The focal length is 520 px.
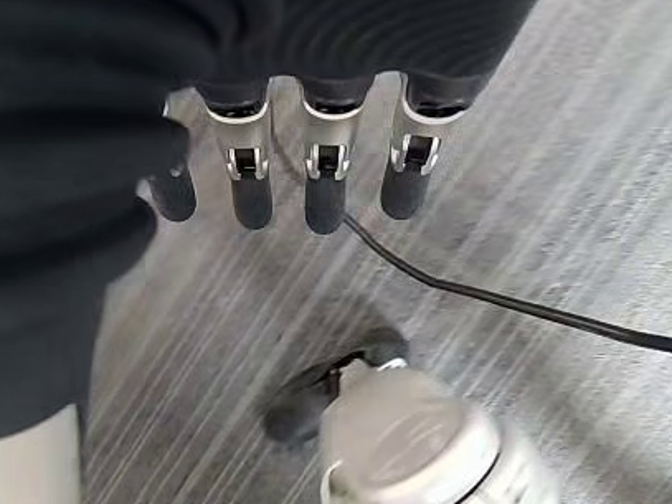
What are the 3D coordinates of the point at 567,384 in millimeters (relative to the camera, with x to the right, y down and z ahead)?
(231, 135, 550)

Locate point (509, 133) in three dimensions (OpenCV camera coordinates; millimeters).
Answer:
(170, -117, 551)

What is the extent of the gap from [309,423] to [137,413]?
215mm

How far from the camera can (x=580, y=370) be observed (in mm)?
549

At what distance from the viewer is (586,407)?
0.549 m

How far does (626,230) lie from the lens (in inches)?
21.38

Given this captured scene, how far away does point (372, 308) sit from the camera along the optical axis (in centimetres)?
56.6

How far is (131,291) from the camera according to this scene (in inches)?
23.38

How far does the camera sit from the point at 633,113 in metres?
0.540

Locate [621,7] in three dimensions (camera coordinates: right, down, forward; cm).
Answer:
(26.5, -22.8, 53.9)

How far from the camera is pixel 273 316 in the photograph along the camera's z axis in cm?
57.7

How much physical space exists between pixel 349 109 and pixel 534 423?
19.40 inches

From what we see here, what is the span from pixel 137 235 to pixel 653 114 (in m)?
0.590

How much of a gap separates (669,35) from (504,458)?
48.1cm

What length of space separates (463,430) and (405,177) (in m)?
0.116

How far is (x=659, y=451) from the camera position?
0.543 metres

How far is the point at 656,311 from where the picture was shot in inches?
21.34

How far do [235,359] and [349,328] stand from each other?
136 millimetres
